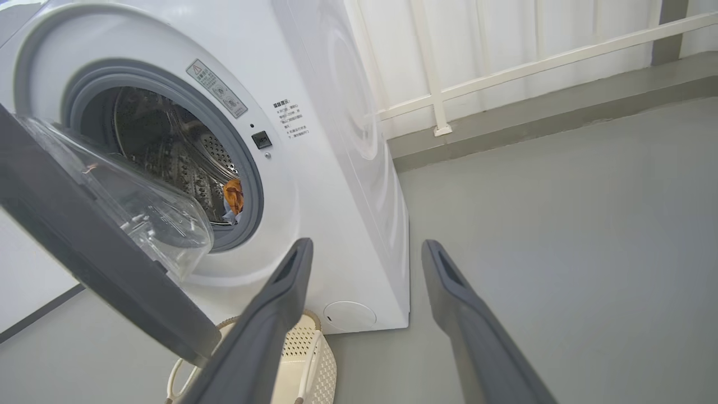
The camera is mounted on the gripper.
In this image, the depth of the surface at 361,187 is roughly 0.430 metres.
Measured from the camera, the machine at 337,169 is 0.363 metres away.
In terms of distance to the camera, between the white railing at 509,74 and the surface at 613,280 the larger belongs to the white railing at 509,74.
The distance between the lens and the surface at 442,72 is 1.020 metres.
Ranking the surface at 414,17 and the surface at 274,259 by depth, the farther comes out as the surface at 414,17.
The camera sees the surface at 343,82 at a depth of 0.457 metres.
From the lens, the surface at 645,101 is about 0.842 metres away.
